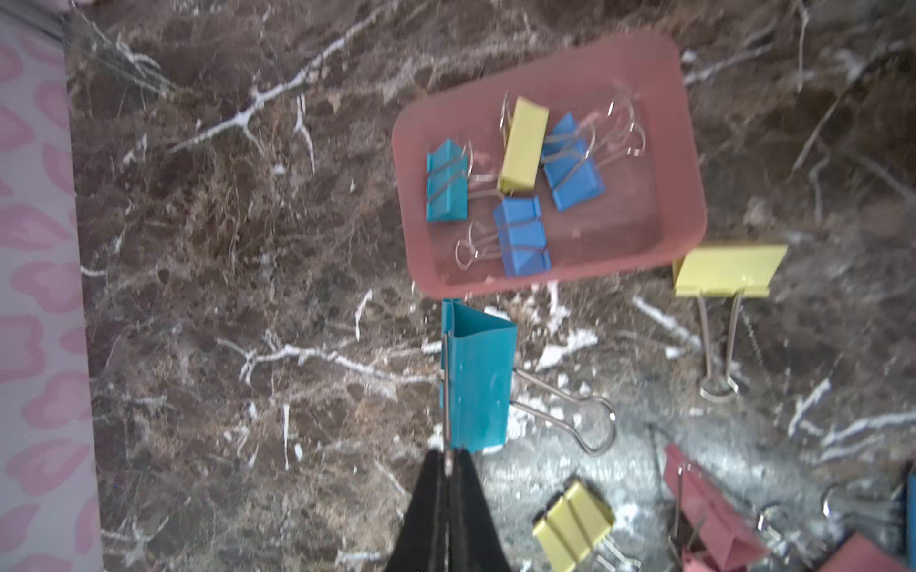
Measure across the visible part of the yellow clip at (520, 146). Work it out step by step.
Actual size ~ 2.4 cm
Edges: (506, 143), (541, 151)
Apparent size = sqrt((541 - 506)**2 + (151 - 143)**2) = 36 px
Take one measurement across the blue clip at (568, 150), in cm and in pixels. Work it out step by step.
Actual size ~ 5.4 cm
Edges: (559, 122), (585, 200)
Apparent size = sqrt((585 - 559)**2 + (200 - 122)**2) = 82 px
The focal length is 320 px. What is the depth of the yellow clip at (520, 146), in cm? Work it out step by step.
Depth = focal length * actual size / apparent size = 320 * 2.4 / 36 = 21.3 cm
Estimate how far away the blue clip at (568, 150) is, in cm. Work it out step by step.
Depth = focal length * actual size / apparent size = 320 * 5.4 / 82 = 21.1 cm
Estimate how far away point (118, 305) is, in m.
0.361
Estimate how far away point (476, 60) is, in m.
0.257
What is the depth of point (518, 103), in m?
0.217
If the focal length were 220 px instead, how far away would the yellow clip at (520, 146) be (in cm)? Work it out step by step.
Depth = focal length * actual size / apparent size = 220 * 2.4 / 36 = 14.7 cm
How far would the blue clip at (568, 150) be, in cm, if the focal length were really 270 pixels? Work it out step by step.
Depth = focal length * actual size / apparent size = 270 * 5.4 / 82 = 17.8 cm
